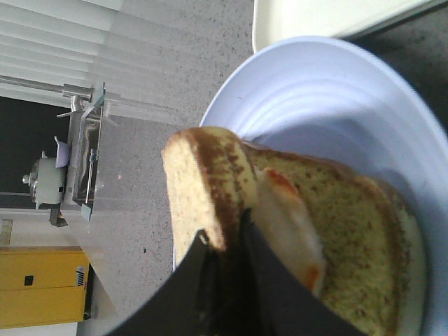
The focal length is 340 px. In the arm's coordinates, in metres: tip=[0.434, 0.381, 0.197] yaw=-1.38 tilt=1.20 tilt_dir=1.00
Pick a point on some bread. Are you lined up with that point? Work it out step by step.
Bread: pixel (202, 179)
Going straight down, the gripper lands at: (311, 256)
Offset right in the image ≈ 0.014 m, ignoring height (the point only appears left of the landing spot because of the viewpoint)
Offset up in the image ≈ 0.021 m
Image right, in the arm's axes = (cos(yaw), sin(yaw)) = (cos(-1.38), sin(-1.38)) = (0.190, -0.982)
Image up, in the arm's axes = (-sin(yaw), cos(yaw)) = (0.982, 0.190)
Move = offset right · image right + offset up · image up = 0.014 · (0.190, -0.982) + 0.021 · (0.982, 0.190) = (0.023, -0.010) m
Goal = tip + move = (0.434, 0.381) + (0.023, -0.010) = (0.457, 0.371) m
Length of the move = √(0.023² + (-0.010)²) = 0.025 m
Lined up (within 0.02 m)? 0.025 ≥ 0.02, so no
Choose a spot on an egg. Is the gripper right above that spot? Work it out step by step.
Egg: pixel (280, 210)
Going straight down, the gripper lands at: (311, 256)
Offset right in the image ≈ -0.001 m
Offset up in the image ≈ 0.017 m
Image right, in the arm's axes = (cos(yaw), sin(yaw)) = (cos(-1.38), sin(-1.38)) = (0.190, -0.982)
Image up, in the arm's axes = (-sin(yaw), cos(yaw)) = (0.982, 0.190)
Move = offset right · image right + offset up · image up = -0.001 · (0.190, -0.982) + 0.017 · (0.982, 0.190) = (0.017, 0.004) m
Goal = tip + move = (0.434, 0.381) + (0.017, 0.004) = (0.451, 0.385) m
Length of the move = √(0.017² + 0.004²) = 0.017 m
Lined up (within 0.02 m)? 0.017 < 0.02, so yes
